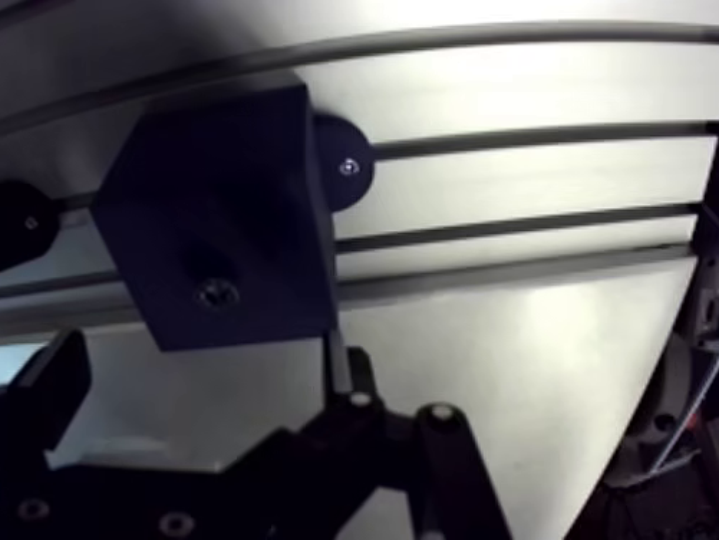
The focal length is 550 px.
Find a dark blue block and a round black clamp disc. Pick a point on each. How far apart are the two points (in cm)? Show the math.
Dark blue block: at (213, 220), depth ≈ 17.7 cm
Round black clamp disc: at (343, 148), depth ≈ 22.1 cm
Difference across the image ≈ 5.8 cm
Depth difference = 22.1 − 17.7 = 4.4 cm
Straight-line distance = √(difference across the image² + depth difference²) = √(5.8² + 4.4²) = 7.3 cm
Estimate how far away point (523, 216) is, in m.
0.254
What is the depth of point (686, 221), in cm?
24.8
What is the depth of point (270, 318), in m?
0.204
